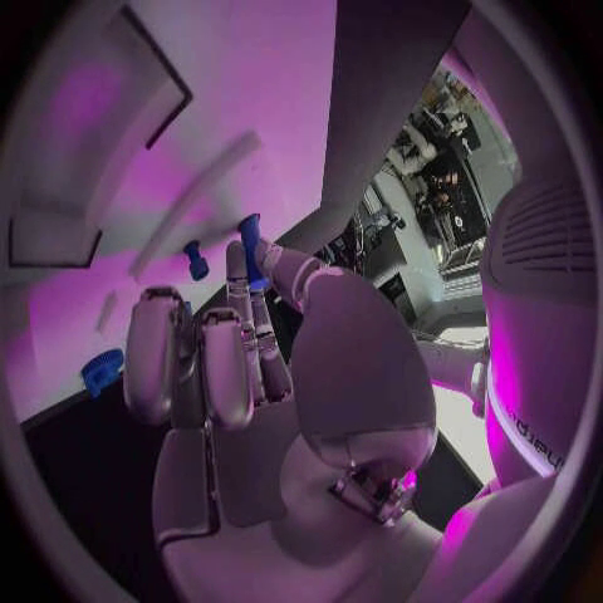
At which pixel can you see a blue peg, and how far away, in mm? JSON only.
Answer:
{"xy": [250, 238], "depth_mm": 122}

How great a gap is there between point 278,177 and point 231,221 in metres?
0.04

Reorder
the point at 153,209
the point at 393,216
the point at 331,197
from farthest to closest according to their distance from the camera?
the point at 393,216 > the point at 331,197 > the point at 153,209

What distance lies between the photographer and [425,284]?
2603mm

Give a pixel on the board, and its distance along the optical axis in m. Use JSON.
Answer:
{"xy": [189, 165], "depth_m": 0.059}

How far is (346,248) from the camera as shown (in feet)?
2.29

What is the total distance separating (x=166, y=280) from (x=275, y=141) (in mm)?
119

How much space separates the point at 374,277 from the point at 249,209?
4.810 feet

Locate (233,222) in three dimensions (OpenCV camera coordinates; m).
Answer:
(-0.050, -0.049, 0.122)

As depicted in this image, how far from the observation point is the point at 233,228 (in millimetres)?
128

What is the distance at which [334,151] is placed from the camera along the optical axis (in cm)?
13.0

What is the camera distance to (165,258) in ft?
0.31

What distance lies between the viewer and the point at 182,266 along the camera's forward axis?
0.394 ft

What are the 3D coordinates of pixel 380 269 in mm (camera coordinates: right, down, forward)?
(731, -222, 1378)

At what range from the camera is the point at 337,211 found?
1.032 feet

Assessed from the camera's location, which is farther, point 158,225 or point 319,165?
point 319,165

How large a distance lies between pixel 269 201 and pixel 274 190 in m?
0.01

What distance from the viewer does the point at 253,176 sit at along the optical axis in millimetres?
96

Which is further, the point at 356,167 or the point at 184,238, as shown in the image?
the point at 356,167
